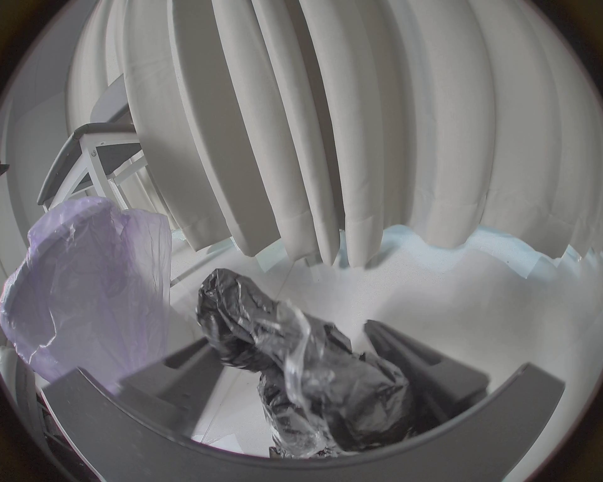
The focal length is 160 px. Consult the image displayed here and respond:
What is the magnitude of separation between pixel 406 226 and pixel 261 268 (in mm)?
328

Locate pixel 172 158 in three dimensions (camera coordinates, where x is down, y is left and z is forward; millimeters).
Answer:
(-195, 299, 292)

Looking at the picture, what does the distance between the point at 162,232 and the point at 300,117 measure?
0.221 m

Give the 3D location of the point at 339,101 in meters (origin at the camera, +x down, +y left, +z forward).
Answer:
(-0.131, -0.036, 0.119)

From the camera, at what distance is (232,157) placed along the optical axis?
0.778 feet

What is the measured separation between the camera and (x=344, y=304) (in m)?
0.226

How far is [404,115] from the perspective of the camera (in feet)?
0.592

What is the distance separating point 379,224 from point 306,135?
14.9 centimetres

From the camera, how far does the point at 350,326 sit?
7.72 inches

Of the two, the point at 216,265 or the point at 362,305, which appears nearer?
the point at 362,305

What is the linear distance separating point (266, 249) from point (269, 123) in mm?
271

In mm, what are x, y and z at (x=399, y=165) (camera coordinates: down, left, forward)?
(-129, -167, 231)

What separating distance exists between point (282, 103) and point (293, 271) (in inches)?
10.40

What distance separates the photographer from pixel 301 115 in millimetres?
140

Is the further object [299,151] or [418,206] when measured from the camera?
[418,206]

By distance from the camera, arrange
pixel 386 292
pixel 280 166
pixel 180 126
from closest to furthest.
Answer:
pixel 280 166 → pixel 386 292 → pixel 180 126

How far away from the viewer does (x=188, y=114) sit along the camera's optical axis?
0.580ft

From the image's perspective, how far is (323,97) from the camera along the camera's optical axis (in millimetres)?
138

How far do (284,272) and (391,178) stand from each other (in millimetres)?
259

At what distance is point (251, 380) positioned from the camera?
0.161m

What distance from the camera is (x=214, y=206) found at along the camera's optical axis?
1.249ft

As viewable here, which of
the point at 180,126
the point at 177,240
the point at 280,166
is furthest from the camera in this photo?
the point at 177,240
